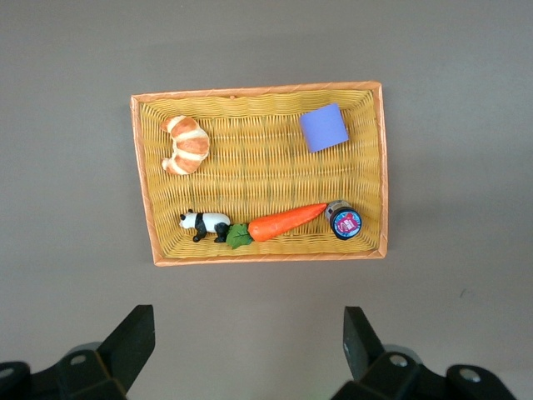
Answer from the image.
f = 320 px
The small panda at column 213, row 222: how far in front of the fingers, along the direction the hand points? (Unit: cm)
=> approximately 40.1 centimetres
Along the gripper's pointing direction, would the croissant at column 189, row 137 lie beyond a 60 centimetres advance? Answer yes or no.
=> no
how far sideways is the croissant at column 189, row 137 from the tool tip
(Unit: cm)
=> left: 12.0 centimetres
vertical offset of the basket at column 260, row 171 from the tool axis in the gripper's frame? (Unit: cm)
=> up: 8.3 centimetres
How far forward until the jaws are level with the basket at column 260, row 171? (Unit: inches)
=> approximately 16.6 inches
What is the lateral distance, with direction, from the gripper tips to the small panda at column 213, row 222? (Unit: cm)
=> left: 8.7 centimetres
